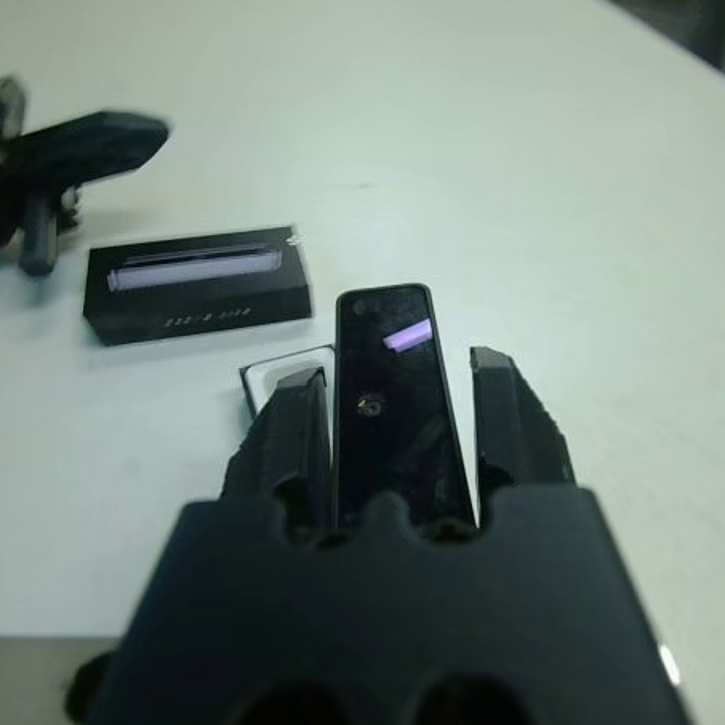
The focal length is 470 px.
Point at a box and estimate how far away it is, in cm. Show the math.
Position in the image: (152, 290)
Edges: (188, 238), (200, 332)
Span in the image = sqrt((200 - 188)**2 + (332 - 238)**2) = 95 px
Physical span ~ 4.9 cm
Depth = focal length * physical span / span in the image = 470 * 4.9 / 95 = 24.2 cm
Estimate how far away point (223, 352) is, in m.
0.244
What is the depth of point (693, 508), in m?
0.225
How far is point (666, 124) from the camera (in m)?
0.452
